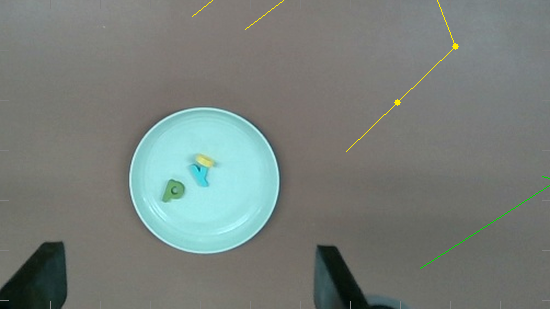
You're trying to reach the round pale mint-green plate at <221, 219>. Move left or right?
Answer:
right
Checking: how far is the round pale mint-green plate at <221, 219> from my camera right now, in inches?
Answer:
23.0
